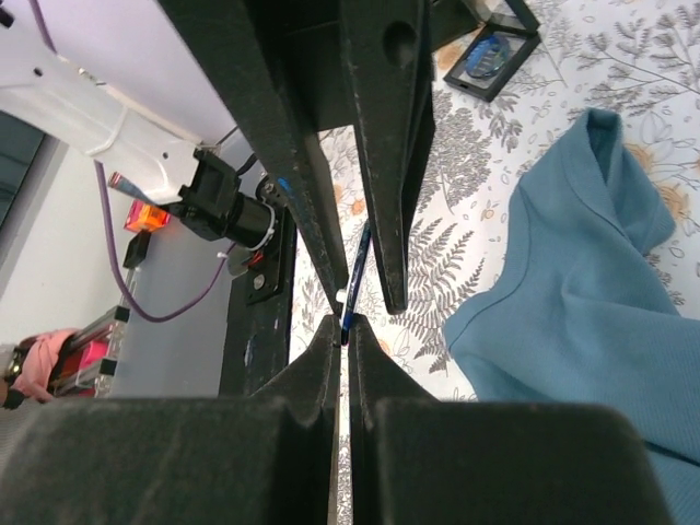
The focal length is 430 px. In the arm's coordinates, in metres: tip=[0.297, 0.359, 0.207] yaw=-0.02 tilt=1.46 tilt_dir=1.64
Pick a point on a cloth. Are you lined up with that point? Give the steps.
Cloth: at (596, 334)
Going straight down, the gripper lands at: (542, 416)
Offset right in the picture ≈ 0.049 m
Offset up in the picture ≈ 0.029 m
Picture right, in the arm's axes = (cos(yaw), sin(yaw)) = (cos(-0.02), sin(-0.02)) = (1.000, -0.020)
Picture up, in the arm's axes = (-sin(yaw), cos(yaw)) = (0.020, 1.000)
Move = offset right * picture right + offset up * picture up = 0.049 * (1.000, -0.020) + 0.029 * (0.020, 1.000) = (0.050, 0.028) m
Goal = tip + move = (0.297, 0.359) + (0.050, 0.028) = (0.347, 0.387) m
Distance to move = sqrt(0.050^2 + 0.028^2) = 0.057 m
Lined up (within 0.02 m)? 0.057 >= 0.02, so no
